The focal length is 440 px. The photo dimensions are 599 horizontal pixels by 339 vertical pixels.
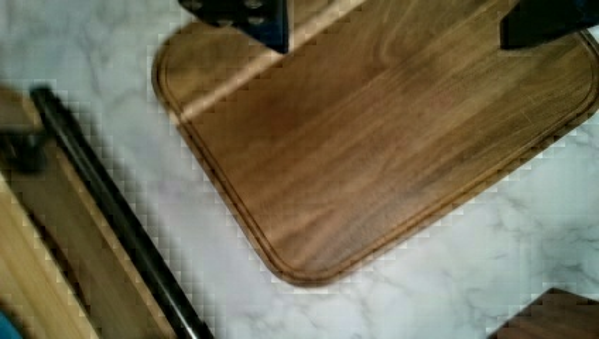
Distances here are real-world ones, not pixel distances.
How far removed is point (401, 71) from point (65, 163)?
347 millimetres

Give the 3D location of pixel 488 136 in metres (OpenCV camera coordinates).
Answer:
(0.177, -0.028, 0.426)

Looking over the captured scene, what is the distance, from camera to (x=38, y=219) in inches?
13.45

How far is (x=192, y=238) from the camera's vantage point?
0.444m

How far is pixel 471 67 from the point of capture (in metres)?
0.435

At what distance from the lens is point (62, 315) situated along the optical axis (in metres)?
0.311

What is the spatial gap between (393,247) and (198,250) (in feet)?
0.637

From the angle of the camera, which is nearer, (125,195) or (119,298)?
(119,298)

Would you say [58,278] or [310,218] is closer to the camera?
[58,278]

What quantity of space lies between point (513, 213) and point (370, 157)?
15.1 cm

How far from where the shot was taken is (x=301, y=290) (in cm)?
43.1

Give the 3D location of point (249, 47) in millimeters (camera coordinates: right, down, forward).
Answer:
(-58, -121, 449)

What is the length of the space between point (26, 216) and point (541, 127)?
45.5 cm

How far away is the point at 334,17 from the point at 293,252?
0.240m

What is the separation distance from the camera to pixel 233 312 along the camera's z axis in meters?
0.432

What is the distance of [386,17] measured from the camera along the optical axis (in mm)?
444

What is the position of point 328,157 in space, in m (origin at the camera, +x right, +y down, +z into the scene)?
(0.022, -0.007, 0.431)

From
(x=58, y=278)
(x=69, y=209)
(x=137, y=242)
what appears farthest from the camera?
(x=69, y=209)

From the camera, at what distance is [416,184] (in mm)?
423

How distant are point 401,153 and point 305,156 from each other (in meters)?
0.094

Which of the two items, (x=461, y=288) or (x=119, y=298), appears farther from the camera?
(x=461, y=288)

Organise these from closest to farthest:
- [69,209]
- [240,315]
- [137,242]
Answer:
[137,242]
[69,209]
[240,315]

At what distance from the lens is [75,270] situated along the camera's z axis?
34.4 centimetres
